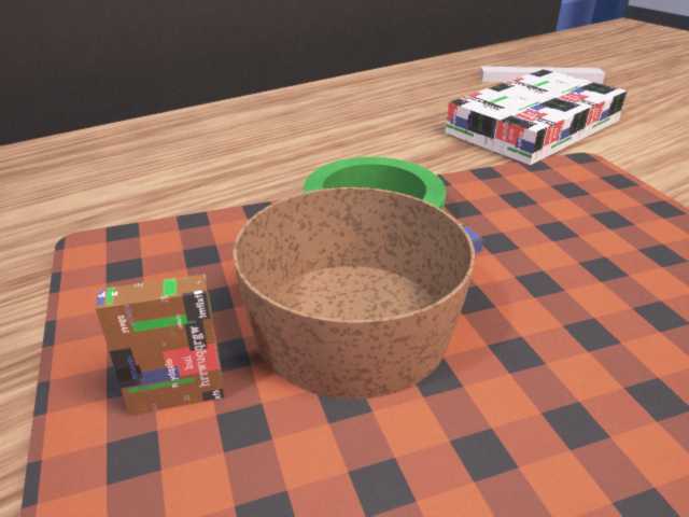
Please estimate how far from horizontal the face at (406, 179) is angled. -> 90 degrees
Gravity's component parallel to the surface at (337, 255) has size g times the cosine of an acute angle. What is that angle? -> 9 degrees
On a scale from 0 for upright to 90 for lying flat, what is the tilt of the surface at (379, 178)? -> 0 degrees
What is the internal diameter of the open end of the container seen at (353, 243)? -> 12 centimetres
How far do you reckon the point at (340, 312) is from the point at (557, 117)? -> 31 centimetres
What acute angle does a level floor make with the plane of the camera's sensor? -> 55 degrees
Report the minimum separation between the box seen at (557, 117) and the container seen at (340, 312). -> 20 centimetres
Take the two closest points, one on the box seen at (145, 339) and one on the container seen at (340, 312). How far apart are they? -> 2 centimetres
